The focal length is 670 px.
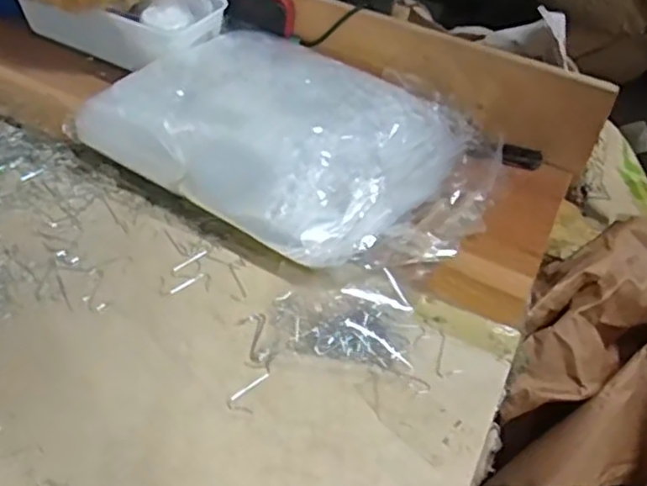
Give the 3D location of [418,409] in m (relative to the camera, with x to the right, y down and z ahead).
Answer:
(0.059, 0.103, 0.414)

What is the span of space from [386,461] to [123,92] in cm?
35.7

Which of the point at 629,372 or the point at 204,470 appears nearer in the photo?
the point at 204,470

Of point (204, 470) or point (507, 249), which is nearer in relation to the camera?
point (204, 470)

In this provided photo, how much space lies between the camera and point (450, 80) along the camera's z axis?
576 millimetres

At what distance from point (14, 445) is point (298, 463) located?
158mm

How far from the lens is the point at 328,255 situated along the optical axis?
457 mm

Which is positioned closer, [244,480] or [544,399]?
[244,480]

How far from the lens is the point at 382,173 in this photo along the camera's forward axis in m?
0.496

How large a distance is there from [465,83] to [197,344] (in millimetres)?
321

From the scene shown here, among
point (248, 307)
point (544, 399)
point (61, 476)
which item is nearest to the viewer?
point (61, 476)

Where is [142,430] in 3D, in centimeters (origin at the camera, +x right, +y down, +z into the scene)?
(-10.4, 10.7, 38.4)

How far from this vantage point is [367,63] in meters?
0.611

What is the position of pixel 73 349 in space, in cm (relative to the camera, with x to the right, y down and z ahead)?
(-15.6, 6.6, 41.6)

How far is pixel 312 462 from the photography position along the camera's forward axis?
0.380 meters

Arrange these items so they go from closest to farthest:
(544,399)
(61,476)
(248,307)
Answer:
(61,476)
(248,307)
(544,399)

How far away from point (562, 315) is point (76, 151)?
1.373 feet

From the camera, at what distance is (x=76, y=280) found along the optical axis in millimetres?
454

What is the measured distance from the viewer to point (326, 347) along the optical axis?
0.435 meters

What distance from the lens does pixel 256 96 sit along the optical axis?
523 millimetres

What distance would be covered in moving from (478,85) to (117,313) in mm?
349

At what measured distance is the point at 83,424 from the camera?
0.382 metres

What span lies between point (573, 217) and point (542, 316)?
0.722 feet
